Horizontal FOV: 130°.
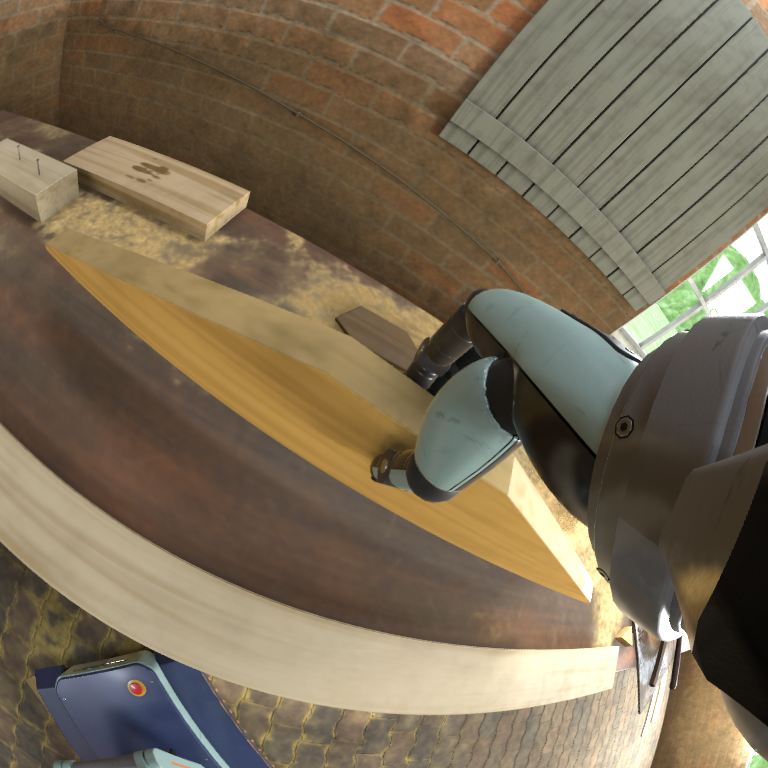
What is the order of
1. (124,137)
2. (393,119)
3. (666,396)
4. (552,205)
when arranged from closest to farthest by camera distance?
(666,396)
(393,119)
(552,205)
(124,137)

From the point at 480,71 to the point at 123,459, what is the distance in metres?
1.059

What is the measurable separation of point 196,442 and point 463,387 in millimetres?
243

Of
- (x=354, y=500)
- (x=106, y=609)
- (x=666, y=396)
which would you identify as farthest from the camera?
(x=354, y=500)

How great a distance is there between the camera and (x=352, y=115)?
2.528ft

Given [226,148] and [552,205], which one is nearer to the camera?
[552,205]

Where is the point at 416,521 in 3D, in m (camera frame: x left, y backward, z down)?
(-0.023, -0.230, 0.099)

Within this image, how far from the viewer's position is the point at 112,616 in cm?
13.8

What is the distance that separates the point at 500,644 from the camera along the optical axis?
0.282 metres

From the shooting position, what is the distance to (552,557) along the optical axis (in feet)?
0.672

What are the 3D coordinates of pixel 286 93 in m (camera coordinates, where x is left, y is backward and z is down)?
(0.298, -0.734, -0.887)

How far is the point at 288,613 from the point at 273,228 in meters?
0.438

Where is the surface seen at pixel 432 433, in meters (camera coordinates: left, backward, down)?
(-0.015, -0.101, 0.015)

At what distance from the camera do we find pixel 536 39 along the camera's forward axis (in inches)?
18.00

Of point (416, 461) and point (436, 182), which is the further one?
point (436, 182)

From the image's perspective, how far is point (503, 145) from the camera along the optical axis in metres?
0.713

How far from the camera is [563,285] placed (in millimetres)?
1021

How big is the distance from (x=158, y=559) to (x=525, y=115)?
1.084 metres

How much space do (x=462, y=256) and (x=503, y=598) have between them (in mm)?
1015

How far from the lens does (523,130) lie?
2.202ft

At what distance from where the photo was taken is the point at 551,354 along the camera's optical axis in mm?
72

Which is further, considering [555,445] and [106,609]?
[106,609]

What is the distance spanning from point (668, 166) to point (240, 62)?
1.315 metres
